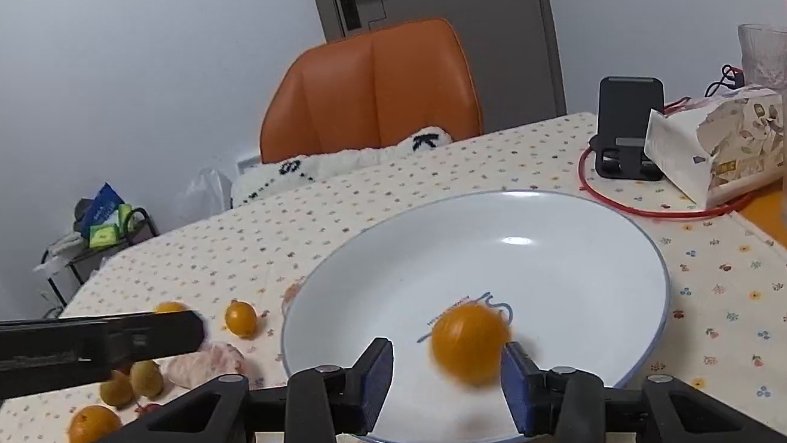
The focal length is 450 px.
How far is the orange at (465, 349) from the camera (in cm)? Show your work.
True span ≈ 3.7 cm
Edge pixels: (457, 378), (480, 303)
Apparent span = sqrt((480 - 457)^2 + (378 - 303)^2) = 78 px
Depth = focal length * true span / apparent span = 450 * 3.7 / 78 = 21.3 cm
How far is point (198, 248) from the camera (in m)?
0.458
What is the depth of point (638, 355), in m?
0.164
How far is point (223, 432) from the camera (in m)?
0.065
